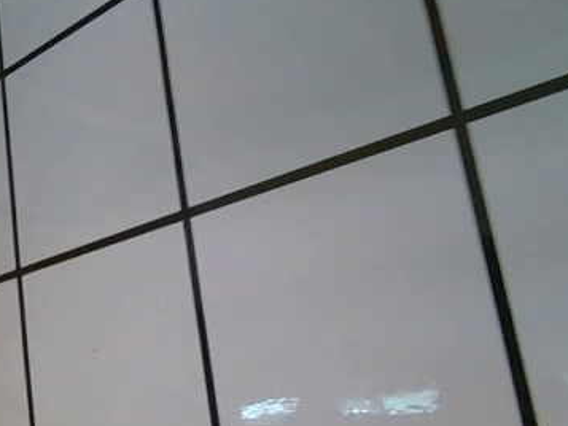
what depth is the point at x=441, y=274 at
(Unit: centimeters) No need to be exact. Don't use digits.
eighteen centimetres

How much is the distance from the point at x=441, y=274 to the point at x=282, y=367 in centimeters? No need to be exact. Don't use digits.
six centimetres

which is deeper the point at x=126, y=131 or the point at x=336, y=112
the point at x=126, y=131

